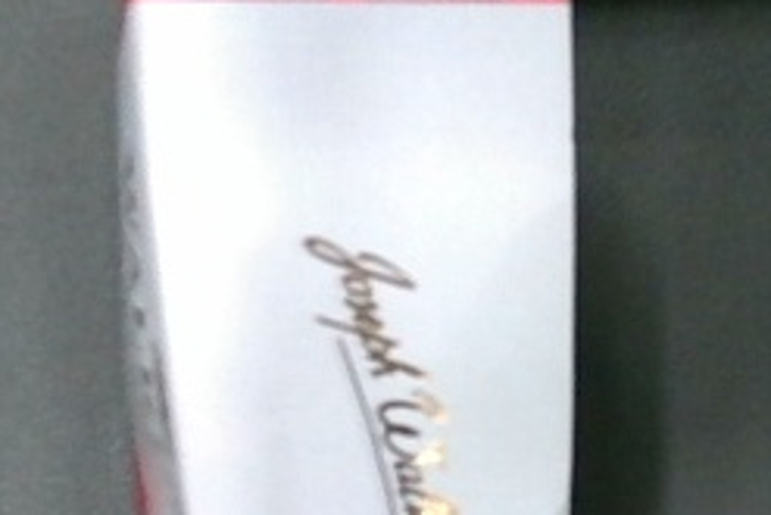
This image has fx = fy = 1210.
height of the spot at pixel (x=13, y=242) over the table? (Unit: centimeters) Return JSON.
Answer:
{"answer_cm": 0.0}
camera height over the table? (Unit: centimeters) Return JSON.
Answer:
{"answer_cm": 18.7}
